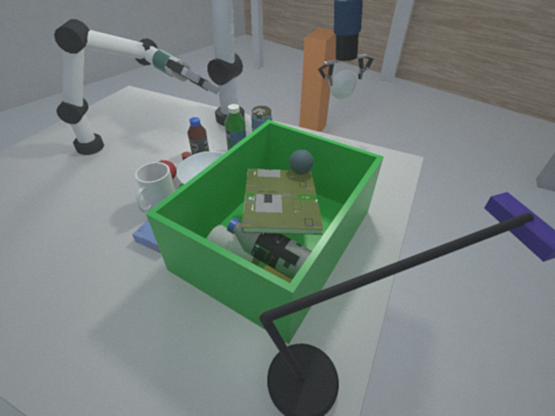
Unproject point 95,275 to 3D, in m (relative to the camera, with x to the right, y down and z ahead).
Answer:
(-0.381, 0.141, 0.681)

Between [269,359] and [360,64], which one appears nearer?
[269,359]

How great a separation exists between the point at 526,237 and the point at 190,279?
54.9cm

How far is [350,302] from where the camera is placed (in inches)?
25.18

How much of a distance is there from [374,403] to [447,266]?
2.852 feet

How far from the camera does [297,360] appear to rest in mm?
541

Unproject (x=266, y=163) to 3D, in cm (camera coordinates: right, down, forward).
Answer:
(-2.9, -12.1, 87.6)

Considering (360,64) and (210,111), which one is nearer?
(360,64)

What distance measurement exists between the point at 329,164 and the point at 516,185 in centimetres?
218.9

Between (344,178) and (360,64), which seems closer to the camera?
(344,178)

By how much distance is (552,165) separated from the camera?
217.0 centimetres

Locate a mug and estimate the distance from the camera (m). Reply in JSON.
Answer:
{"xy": [153, 188], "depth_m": 0.757}

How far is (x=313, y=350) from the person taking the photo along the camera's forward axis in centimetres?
55.4

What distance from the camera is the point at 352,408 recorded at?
19.96 inches

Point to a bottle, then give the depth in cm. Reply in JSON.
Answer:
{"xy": [197, 136], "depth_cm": 91.8}

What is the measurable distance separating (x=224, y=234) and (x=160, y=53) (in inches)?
24.93

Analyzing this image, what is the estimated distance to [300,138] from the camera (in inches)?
30.97

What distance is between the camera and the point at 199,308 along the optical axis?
628 mm

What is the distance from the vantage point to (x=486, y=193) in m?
2.242

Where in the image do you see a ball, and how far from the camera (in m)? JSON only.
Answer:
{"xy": [301, 162], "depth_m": 0.720}
